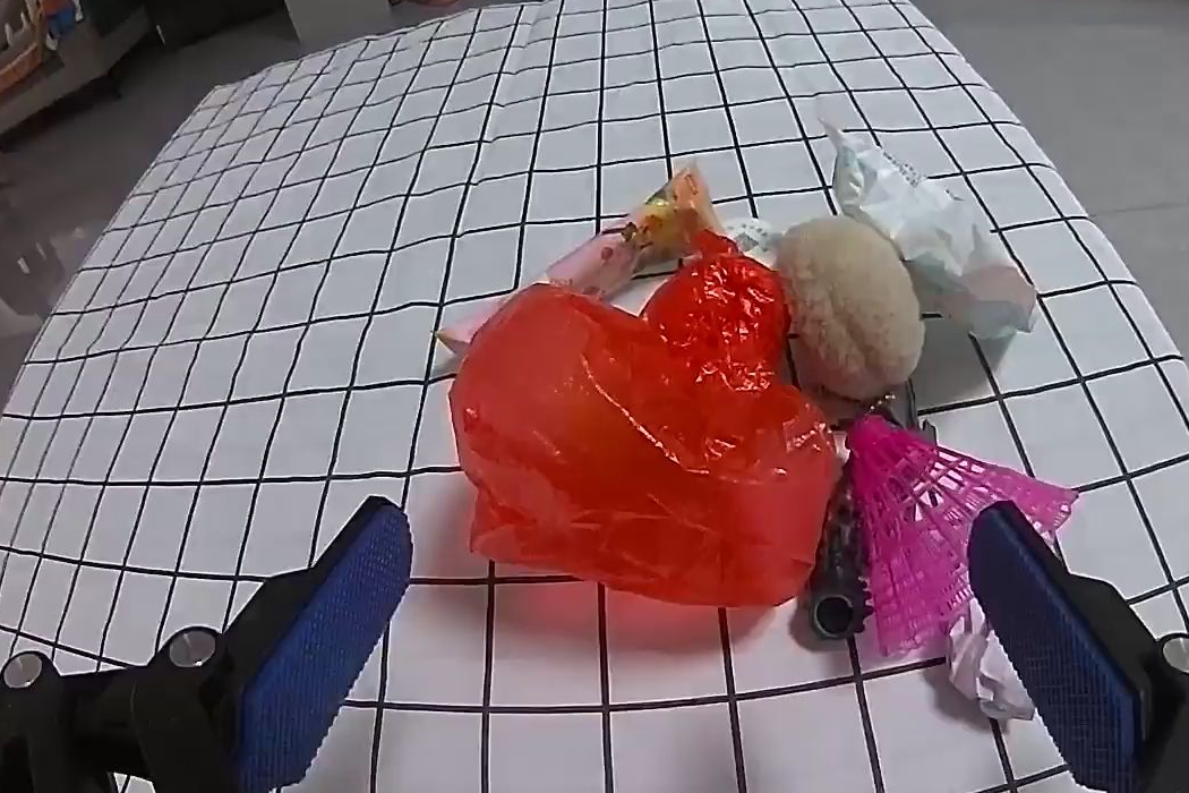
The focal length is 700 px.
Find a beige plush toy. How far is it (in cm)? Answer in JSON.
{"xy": [857, 321], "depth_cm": 21.5}
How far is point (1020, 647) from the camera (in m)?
0.083
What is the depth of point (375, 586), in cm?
9.2
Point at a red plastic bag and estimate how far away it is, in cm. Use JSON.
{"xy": [618, 463], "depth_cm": 14.2}
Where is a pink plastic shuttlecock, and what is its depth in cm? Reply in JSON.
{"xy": [920, 494], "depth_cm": 19.2}
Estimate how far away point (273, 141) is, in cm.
46.9
